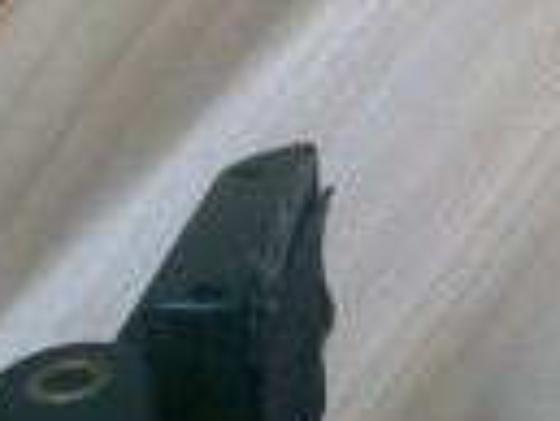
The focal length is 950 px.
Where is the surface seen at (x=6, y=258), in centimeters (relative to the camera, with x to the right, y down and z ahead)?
(-4.3, 0.8, 16.4)

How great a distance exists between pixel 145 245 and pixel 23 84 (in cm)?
3.8

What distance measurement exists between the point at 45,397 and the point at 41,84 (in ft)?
0.353

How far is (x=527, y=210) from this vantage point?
157 mm

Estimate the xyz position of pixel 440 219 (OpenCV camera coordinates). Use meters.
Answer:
(0.028, 0.001, 0.158)

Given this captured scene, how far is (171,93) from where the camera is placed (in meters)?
0.172

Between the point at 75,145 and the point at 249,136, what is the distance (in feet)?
0.096

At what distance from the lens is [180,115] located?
0.170m

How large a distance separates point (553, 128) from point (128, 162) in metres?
0.074

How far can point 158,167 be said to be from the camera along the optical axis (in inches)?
6.57

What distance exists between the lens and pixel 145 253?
16.1 cm

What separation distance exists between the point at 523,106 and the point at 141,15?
71 millimetres

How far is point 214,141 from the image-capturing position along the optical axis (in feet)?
0.550

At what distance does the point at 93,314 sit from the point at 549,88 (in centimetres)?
8.7

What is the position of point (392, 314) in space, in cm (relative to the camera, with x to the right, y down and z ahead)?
(1.9, 1.7, 15.3)

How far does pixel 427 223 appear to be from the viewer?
0.158 metres

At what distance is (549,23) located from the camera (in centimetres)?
17.0

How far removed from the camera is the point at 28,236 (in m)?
0.165
